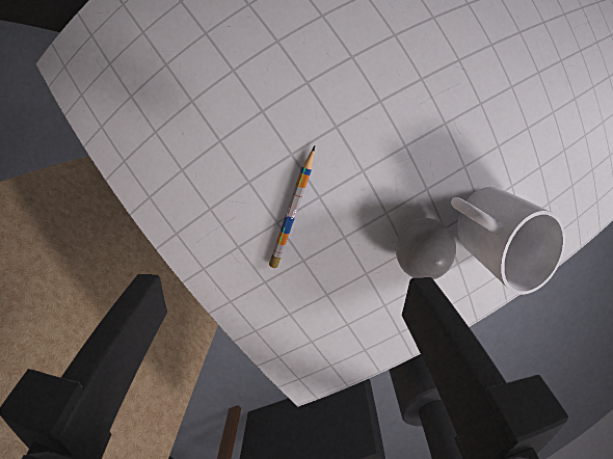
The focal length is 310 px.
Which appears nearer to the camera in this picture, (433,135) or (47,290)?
(433,135)

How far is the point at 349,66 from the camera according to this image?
0.24m

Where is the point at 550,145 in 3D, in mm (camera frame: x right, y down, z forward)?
(269, -96, 257)

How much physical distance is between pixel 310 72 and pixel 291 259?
0.574 ft

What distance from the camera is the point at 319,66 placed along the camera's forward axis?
0.787ft

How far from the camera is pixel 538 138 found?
25.6 cm

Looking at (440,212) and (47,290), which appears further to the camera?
(47,290)

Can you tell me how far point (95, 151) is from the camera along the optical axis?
10.13 inches

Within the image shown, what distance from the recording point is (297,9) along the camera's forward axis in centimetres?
22.1

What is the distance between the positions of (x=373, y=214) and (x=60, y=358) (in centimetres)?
48.7

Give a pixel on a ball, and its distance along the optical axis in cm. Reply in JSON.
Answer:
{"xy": [425, 248], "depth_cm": 23.9}

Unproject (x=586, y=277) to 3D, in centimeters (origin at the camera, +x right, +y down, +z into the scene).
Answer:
(183.0, 27.1, 140.0)

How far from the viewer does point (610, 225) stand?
1.28 meters

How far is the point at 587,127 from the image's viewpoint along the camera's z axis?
0.25 meters

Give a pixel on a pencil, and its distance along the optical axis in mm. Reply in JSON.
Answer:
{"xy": [292, 210], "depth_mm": 274}

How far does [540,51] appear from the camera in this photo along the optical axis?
8.79 inches

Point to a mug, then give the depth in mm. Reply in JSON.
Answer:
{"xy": [527, 246], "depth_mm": 256}

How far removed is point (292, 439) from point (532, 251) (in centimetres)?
154.3

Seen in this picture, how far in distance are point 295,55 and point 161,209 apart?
0.19 m
